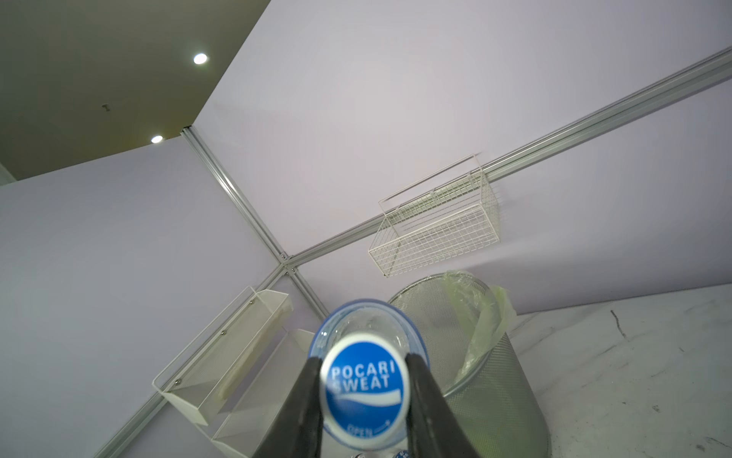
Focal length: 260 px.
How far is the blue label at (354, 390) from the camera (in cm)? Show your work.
Real size ≈ 2.3 cm
Opposite edges: (326, 390), (403, 390)
Size in pixels = 403 - 326 = 77 px
Depth = focal length · real size / size in pixels = 260 · 2.3 / 77 = 7.8 cm
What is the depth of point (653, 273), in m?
0.546
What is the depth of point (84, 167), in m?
0.649
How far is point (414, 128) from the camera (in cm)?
58.7
